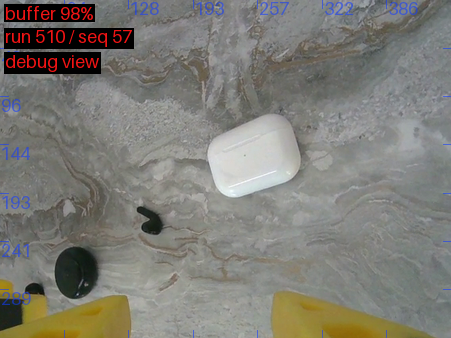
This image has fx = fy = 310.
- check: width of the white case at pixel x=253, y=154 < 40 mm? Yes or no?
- No.
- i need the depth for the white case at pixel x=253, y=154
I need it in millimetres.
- 193 mm.
